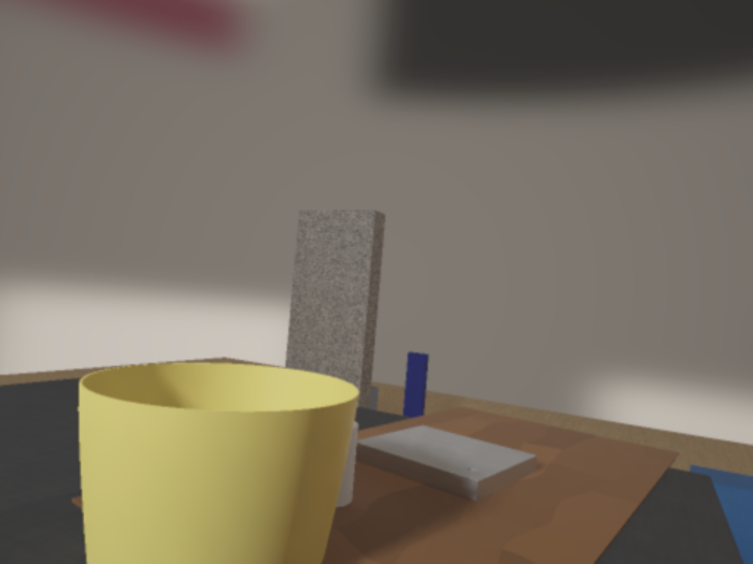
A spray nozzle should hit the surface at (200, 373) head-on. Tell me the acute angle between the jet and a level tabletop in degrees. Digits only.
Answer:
4
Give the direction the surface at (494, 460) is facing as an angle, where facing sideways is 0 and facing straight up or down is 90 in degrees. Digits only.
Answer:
90
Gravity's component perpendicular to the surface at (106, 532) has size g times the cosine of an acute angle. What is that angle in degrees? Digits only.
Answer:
82
